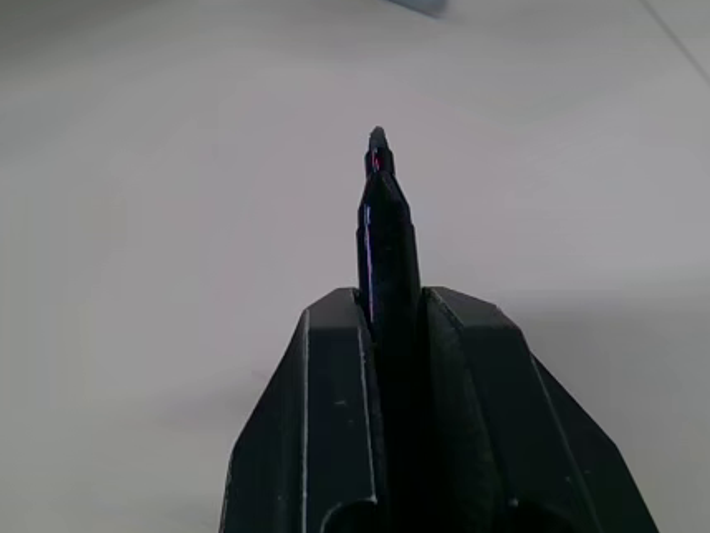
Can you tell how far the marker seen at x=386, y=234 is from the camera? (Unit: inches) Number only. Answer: 4
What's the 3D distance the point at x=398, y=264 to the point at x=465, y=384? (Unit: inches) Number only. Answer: 1
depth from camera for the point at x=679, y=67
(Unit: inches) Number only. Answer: 11
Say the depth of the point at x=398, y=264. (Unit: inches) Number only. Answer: 4
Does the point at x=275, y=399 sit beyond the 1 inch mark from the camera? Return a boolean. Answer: true
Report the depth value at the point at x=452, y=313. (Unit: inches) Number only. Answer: 3
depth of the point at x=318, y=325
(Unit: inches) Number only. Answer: 3
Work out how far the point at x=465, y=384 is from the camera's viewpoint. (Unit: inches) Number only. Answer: 3
